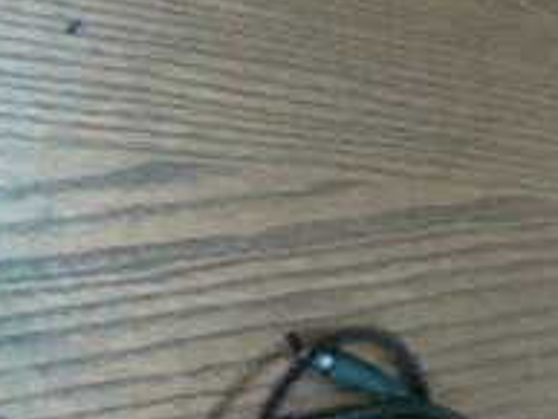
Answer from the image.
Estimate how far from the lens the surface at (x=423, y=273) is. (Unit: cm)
About 36.4cm

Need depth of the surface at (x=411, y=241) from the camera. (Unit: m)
About 0.361m

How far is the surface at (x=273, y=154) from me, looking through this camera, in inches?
About 12.8in

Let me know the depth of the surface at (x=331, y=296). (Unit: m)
About 0.336m

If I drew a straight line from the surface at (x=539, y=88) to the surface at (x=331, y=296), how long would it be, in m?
About 0.146m

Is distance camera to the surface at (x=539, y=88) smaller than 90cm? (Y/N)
Y

